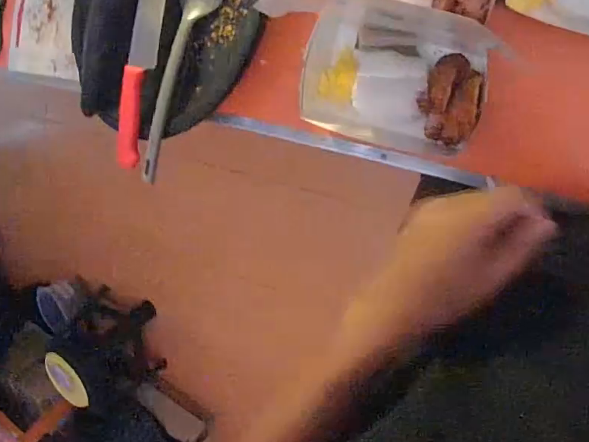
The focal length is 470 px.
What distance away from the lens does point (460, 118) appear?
43.0cm

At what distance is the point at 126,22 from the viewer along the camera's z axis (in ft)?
1.803

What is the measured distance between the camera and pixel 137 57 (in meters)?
0.558

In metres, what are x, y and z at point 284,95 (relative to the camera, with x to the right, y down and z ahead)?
(-0.017, -0.146, 0.539)

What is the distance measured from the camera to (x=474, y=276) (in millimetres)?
278

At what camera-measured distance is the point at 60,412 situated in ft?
6.428

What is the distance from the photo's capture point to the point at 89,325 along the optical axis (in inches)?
83.77

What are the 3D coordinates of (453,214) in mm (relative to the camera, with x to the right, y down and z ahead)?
(101, -4, 286)

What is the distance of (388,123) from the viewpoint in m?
0.485

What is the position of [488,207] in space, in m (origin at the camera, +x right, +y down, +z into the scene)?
(0.123, -0.009, 0.278)

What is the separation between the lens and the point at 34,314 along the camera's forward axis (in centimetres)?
240.7

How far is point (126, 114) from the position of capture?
22.87 inches
